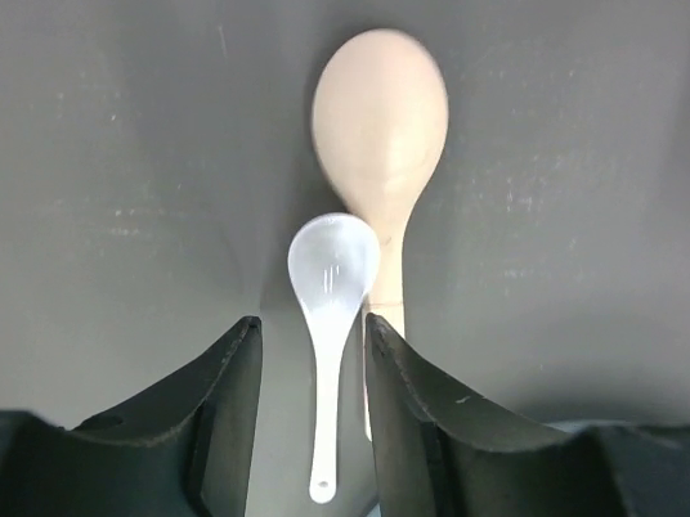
In the pointing direction, the distance still to close between the jaws and the small white spoon seen at x=334, y=255 is 0.7 centimeters.
Along where the gripper points, the separation between its tips and the beige spoon seen at x=380, y=104 is 2.1 centimeters.
